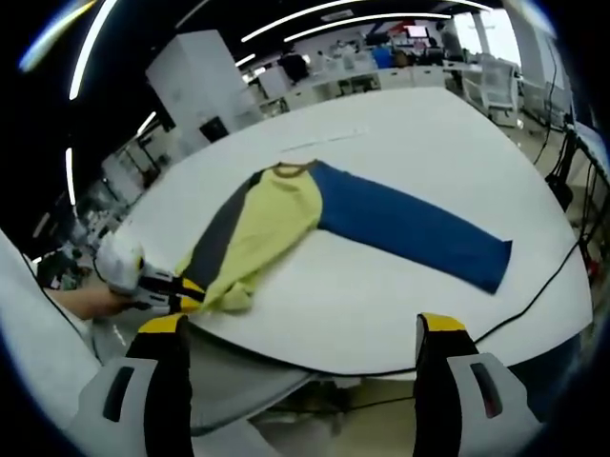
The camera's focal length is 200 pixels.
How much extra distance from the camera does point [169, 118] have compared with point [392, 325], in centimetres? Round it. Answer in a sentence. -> Along the optical axis, point [169, 118] lies beyond point [392, 325] by 241 cm.
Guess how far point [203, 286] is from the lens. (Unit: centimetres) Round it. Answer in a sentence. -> From the viewpoint of this photo, point [203, 286] is 33 cm away.
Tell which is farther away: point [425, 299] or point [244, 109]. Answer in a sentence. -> Comparing how far point [425, 299] and point [244, 109] are from the camera, the farther is point [244, 109].
